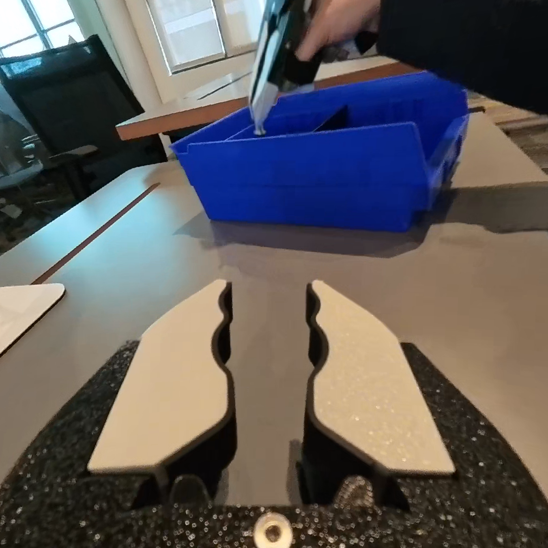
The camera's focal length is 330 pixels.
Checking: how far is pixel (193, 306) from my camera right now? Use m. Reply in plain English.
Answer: The distance between the lens and pixel (193, 306) is 0.108m.
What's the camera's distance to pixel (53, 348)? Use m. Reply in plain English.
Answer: Pixel (53, 348) appears at a camera distance of 0.297m.
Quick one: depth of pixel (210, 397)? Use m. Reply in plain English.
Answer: Relative to the camera, pixel (210, 397) sits at a depth of 0.074m.
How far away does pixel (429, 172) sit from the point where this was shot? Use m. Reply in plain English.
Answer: The camera's distance to pixel (429, 172) comes out to 0.305m.
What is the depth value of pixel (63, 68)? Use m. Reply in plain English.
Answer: As far as I can tell, pixel (63, 68) is 1.323m from the camera.
